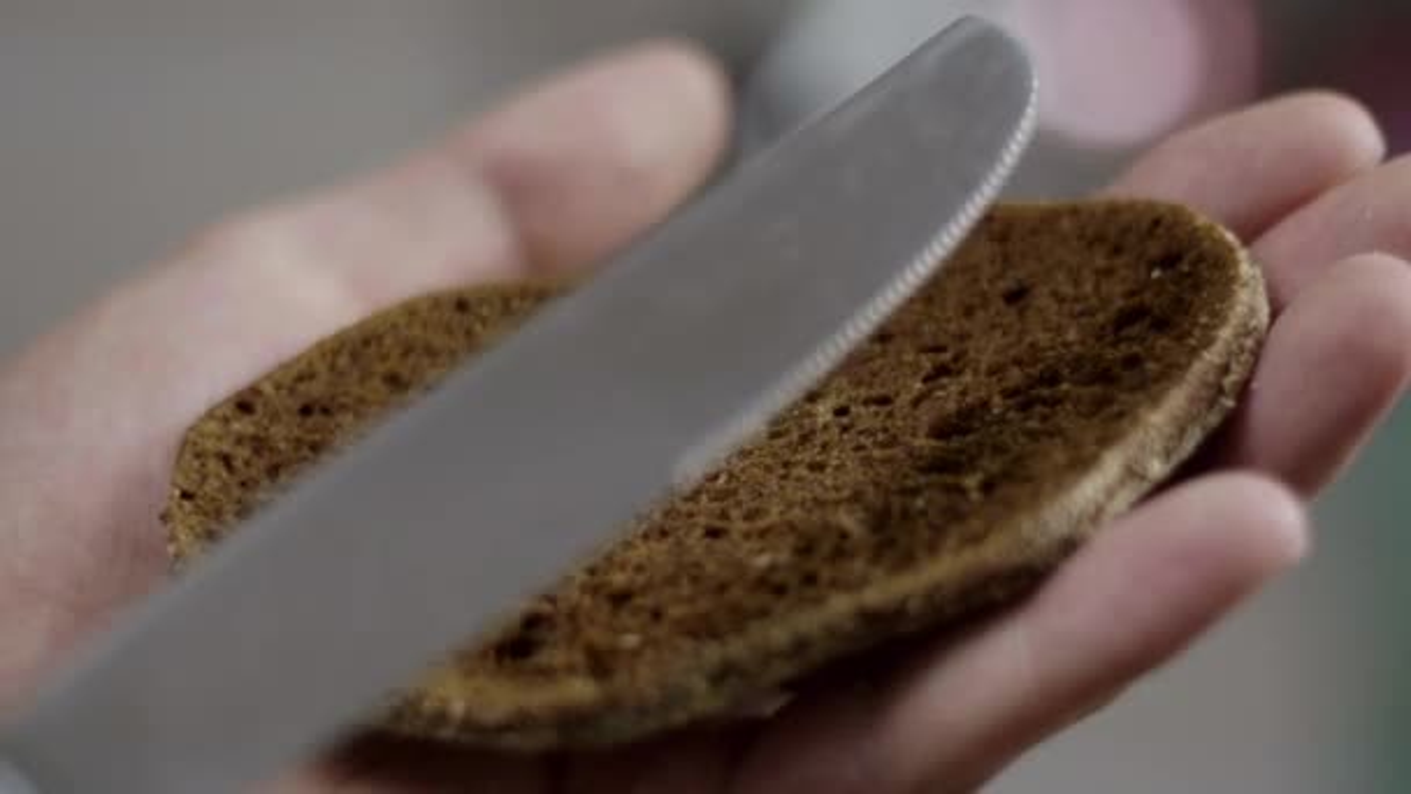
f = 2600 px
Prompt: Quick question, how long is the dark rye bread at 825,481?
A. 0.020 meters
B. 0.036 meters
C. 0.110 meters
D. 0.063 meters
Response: C. 0.110 meters

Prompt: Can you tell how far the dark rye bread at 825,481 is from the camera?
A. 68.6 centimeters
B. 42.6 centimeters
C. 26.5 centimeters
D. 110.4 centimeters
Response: C. 26.5 centimeters

